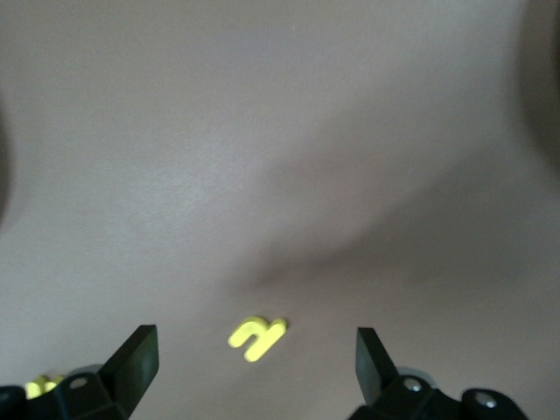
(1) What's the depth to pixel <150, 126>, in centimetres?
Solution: 21.4
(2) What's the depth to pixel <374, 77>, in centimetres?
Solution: 19.9
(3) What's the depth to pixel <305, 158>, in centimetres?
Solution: 20.9
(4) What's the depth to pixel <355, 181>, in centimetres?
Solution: 20.8
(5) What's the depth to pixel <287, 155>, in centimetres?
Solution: 20.9
